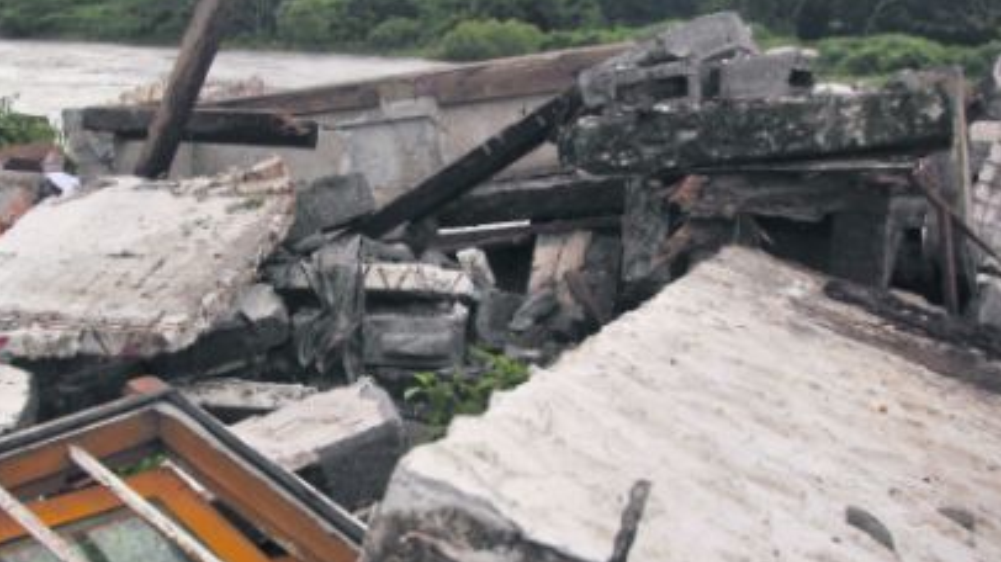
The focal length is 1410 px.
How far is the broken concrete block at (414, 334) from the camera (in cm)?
512.1
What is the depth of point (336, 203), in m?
5.77
